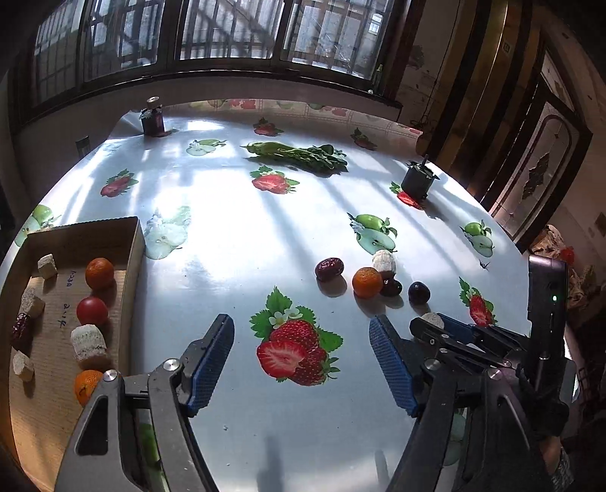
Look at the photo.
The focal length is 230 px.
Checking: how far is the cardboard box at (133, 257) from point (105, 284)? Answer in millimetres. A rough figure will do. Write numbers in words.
forty-two millimetres
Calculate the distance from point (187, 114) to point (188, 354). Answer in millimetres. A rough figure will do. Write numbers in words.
six hundred thirty-seven millimetres
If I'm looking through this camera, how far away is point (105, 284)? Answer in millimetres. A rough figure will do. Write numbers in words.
one hundred sixty-one millimetres
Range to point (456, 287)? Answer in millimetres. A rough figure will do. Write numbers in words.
two hundred seventy-one millimetres
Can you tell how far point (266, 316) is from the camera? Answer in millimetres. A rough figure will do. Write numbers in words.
one hundred ninety-eight millimetres
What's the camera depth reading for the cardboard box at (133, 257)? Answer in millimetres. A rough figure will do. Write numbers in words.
one hundred seventy-four millimetres
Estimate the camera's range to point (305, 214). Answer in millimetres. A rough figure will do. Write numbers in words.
three hundred six millimetres
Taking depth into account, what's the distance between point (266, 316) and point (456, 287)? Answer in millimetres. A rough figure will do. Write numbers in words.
two hundred fifty-six millimetres
